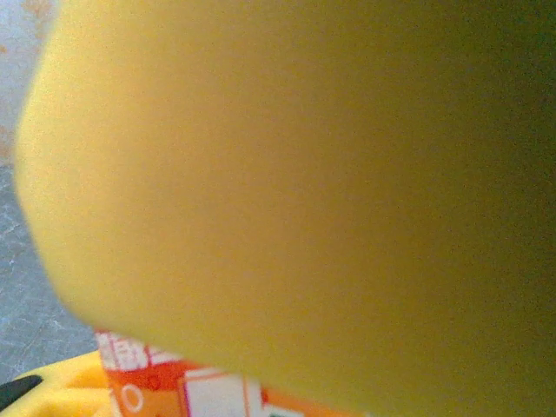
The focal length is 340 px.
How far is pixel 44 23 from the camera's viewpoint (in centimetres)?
42.7

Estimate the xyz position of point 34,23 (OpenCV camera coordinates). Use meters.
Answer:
(-0.296, -0.230, 0.419)

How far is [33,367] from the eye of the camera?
1.040 feet

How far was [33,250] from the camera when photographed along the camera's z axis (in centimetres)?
40.3

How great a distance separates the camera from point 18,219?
1.402 ft

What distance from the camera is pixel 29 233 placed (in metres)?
0.42

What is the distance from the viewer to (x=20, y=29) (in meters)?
0.41

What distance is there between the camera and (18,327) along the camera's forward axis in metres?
0.34

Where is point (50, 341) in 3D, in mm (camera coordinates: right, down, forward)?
(-222, 132, 337)

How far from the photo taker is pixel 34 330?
1.115 ft

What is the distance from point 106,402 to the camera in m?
0.06
